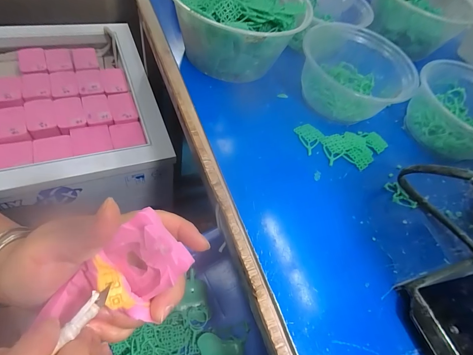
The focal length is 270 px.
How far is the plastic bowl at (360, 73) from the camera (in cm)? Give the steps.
Opposite edges: (301, 74), (418, 74)
Actual span ~ 14.2 cm
Span in the image = 418 - 301 = 117 px
Depth = focal length * actual span / span in the image = 270 * 14.2 / 117 = 32.8 cm
